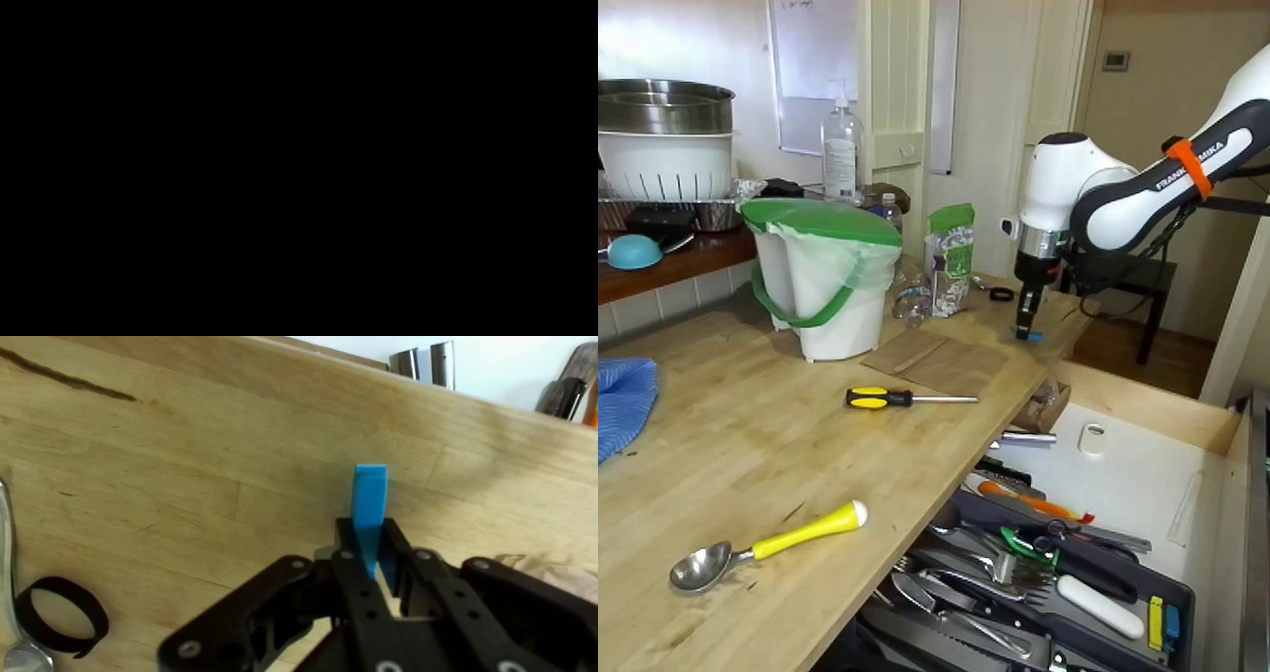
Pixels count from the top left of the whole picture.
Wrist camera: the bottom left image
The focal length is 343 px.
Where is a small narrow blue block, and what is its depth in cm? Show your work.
Location: (369, 497)
Endpoints: (351, 519), (383, 522)
Size in pixels = sqrt((383 - 351)^2 + (522 - 519)^2) = 32 px
True size: about 1.4 cm
Distance = focal length * true size / size in pixels = 343 * 1.4 / 32 = 15.0 cm
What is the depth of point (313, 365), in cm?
15.2
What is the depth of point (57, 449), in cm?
18.6
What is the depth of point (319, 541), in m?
0.19
